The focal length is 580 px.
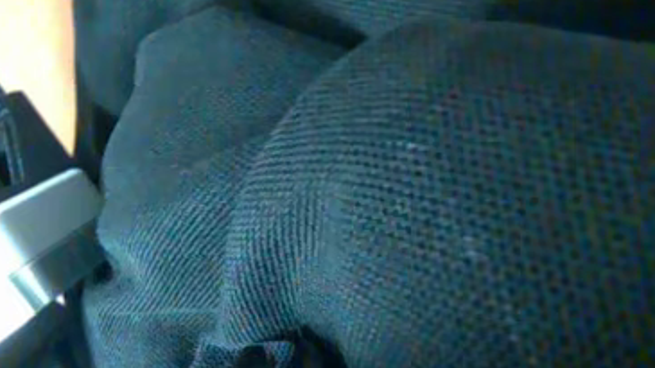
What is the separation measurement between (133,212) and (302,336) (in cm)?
4.9

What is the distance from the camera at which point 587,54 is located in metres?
0.075

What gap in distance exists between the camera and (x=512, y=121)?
7.2 centimetres

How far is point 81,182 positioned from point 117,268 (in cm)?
2.8

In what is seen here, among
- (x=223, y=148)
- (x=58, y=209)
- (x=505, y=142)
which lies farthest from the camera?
(x=58, y=209)

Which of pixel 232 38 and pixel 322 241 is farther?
pixel 232 38

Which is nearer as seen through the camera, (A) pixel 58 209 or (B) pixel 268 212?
(B) pixel 268 212

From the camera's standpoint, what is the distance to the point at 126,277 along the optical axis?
0.404ft

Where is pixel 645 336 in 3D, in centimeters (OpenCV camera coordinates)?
(3.3, 1.6, 6.3)

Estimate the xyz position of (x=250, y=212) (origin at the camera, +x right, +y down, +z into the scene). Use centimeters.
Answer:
(-1.2, 0.5, 9.2)

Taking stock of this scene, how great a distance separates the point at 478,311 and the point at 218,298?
5.3cm

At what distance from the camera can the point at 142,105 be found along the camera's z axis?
0.131 meters

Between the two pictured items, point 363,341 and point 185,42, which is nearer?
point 363,341

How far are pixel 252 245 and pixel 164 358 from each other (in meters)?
0.049

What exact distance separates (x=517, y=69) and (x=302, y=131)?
3.1cm

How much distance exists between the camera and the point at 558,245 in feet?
0.217

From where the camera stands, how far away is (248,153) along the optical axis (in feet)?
0.338

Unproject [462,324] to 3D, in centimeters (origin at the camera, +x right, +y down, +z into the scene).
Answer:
(1.6, 1.6, 6.9)

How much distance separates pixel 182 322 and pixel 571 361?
0.078 m

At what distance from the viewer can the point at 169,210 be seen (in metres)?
0.110

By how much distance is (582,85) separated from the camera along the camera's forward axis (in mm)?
71

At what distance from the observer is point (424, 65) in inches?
3.21

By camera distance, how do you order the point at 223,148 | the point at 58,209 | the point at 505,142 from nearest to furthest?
the point at 505,142 → the point at 223,148 → the point at 58,209
